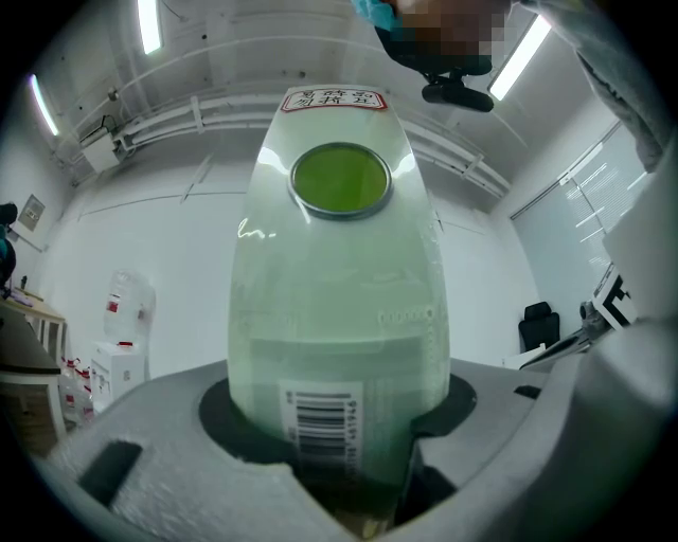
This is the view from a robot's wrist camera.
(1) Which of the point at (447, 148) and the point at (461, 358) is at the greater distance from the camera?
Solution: The point at (447, 148)
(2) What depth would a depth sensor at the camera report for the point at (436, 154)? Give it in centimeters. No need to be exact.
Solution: ~132 centimeters
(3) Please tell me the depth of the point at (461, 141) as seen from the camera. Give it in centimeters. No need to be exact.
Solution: ~130 centimeters
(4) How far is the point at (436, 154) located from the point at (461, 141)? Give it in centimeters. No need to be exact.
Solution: ~50 centimeters
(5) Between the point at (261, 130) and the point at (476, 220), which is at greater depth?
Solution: The point at (476, 220)
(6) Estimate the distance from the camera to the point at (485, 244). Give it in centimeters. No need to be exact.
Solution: ~160 centimeters
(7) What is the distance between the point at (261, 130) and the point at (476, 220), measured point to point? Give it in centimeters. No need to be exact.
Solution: ~306 centimeters
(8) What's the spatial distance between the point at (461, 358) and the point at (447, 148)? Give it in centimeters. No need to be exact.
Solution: ~199 centimeters
